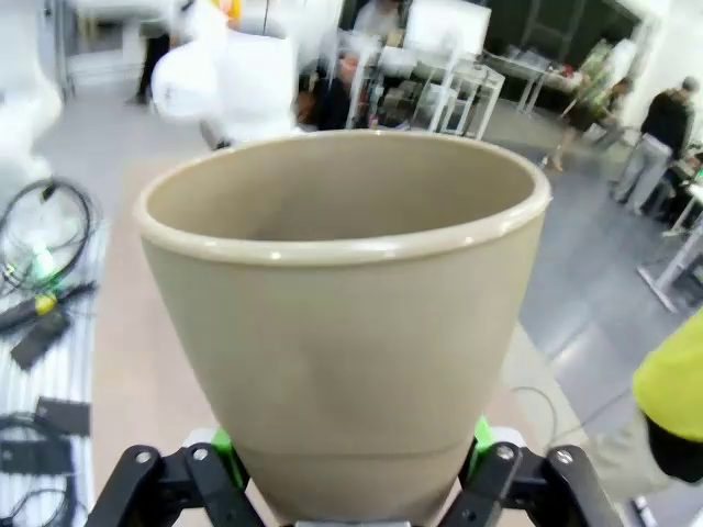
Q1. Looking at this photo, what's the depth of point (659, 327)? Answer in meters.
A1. Around 2.195 meters.

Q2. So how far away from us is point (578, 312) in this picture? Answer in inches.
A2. Around 84.1 inches.

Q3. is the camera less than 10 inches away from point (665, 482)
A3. No.

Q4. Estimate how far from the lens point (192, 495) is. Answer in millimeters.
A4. Around 87 millimeters.

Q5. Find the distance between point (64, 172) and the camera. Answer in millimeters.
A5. Around 2052 millimeters.

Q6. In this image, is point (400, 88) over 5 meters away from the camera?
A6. No.

